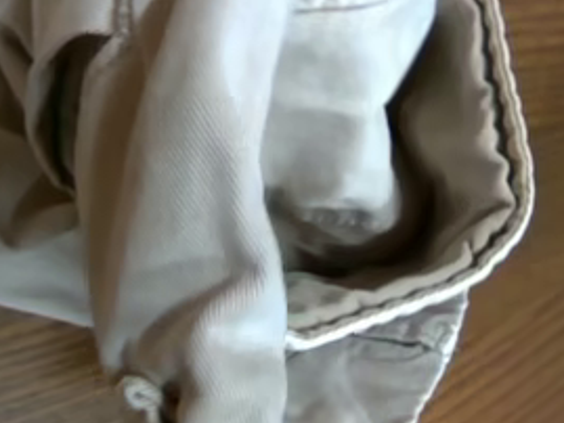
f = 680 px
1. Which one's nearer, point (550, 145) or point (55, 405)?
point (55, 405)
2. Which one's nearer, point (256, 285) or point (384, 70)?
point (256, 285)
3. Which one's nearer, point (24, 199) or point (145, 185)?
point (145, 185)
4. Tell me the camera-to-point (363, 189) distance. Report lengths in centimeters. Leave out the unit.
13
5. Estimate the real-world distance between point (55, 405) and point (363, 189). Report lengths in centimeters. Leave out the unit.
15
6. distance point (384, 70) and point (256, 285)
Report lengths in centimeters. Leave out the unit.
5
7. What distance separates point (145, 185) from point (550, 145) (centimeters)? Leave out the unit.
34
